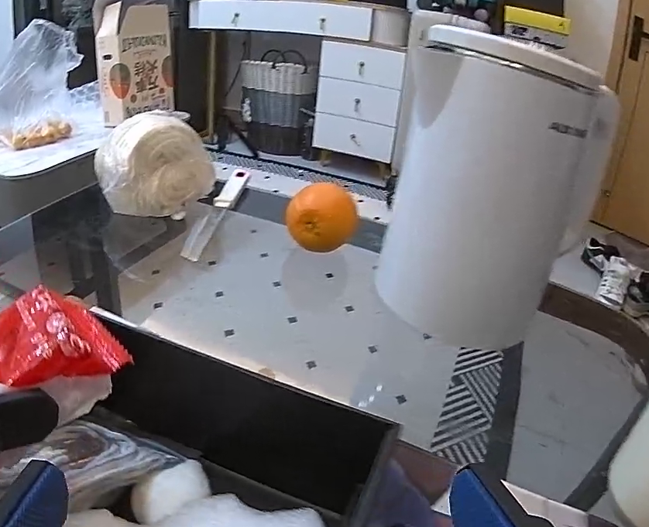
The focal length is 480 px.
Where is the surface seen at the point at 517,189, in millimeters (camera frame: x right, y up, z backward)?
(129, 52, -297)

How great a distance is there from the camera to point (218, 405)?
19.6 centimetres

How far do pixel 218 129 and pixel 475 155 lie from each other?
224.6 centimetres

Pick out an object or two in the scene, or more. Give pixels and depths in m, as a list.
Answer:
- black box (338, 420): 0.178 m

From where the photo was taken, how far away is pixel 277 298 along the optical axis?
0.371m

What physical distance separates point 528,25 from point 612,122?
60.83 inches

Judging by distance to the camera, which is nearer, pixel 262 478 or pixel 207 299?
pixel 262 478

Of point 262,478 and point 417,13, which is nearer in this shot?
point 262,478

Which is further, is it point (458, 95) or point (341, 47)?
point (341, 47)

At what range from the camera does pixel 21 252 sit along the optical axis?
38.8cm

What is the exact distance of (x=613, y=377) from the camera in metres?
0.349

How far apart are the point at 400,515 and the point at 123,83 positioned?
115.4 centimetres

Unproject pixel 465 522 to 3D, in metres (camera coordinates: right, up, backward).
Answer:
(0.035, -0.059, -0.097)

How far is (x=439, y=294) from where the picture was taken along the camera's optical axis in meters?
0.349

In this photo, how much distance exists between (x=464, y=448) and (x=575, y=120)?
22.1cm

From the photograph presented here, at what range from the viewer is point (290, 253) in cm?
43.8

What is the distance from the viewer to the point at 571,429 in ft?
0.946

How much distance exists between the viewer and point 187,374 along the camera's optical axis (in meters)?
0.195
